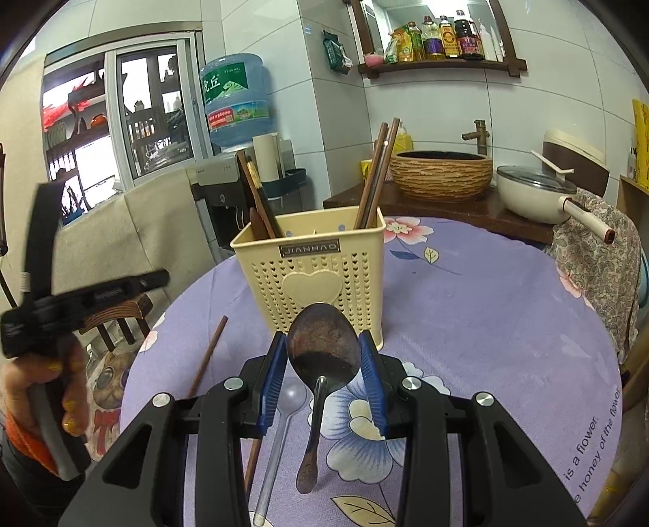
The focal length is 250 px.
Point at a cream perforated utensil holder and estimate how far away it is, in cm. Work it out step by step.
Position in the image: (329, 262)
Edge pixels: (245, 275), (382, 278)
Apparent size = sqrt((382 - 245)^2 + (278 - 275)^2) = 137 px
Actual size: about 13.2 cm
Depth = focal length * actual size / apparent size = 250 * 13.2 / 137 = 24.1 cm
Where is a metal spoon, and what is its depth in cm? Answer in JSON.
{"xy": [323, 343], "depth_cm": 11.2}
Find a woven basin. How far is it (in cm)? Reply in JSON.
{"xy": [424, 174], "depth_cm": 66.5}
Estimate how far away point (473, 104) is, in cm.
72.7
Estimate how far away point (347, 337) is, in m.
0.116
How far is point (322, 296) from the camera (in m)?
0.242
